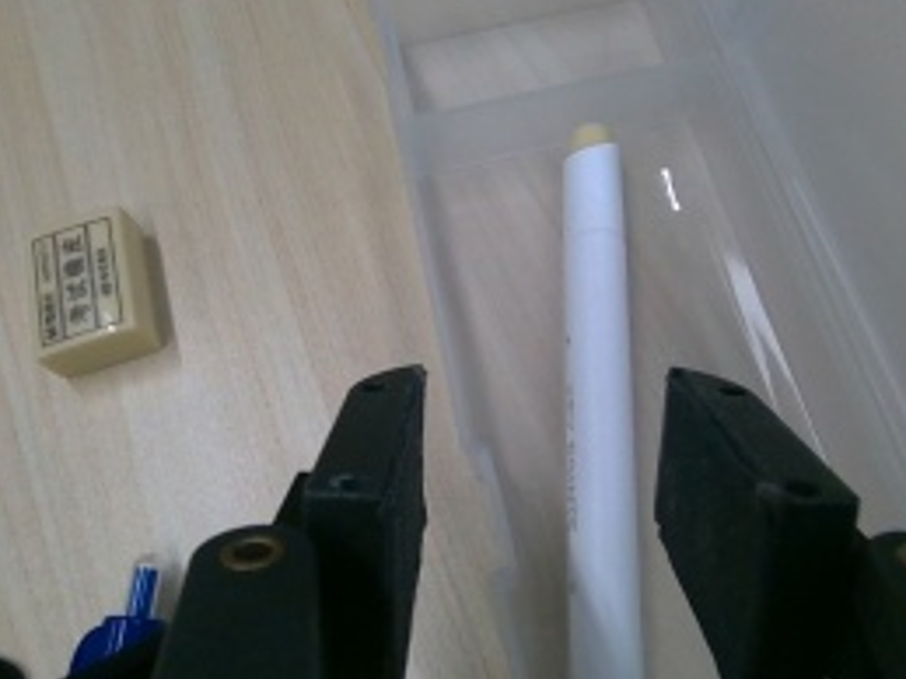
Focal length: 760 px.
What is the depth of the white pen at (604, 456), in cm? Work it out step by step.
Actual size ≈ 1.1 cm
Opposite edges: (569, 457), (632, 456)
Size in the image = √((632 - 569)² + (457 - 456)²) = 63 px
Depth = focal length · actual size / size in the image = 760 · 1.1 / 63 = 13.3 cm
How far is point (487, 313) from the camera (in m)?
0.165
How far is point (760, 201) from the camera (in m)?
0.170
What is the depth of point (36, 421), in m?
0.163
